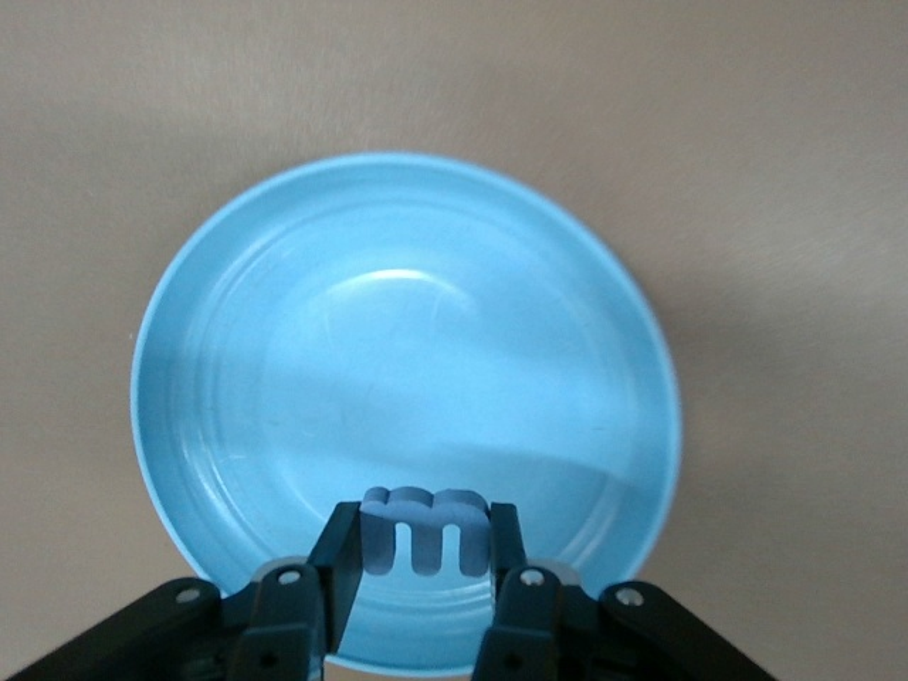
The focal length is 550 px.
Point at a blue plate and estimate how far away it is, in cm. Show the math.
Pixel: (389, 319)
Endpoints: (134, 373), (671, 373)
Size in the image = 671 - 134 = 537 px
True size ≈ 19.0 cm
Distance = focal length * true size / size in the image = 550 * 19.0 / 537 = 19.5 cm
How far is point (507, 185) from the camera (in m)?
0.171
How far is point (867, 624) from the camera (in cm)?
22.5
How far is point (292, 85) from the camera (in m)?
0.198
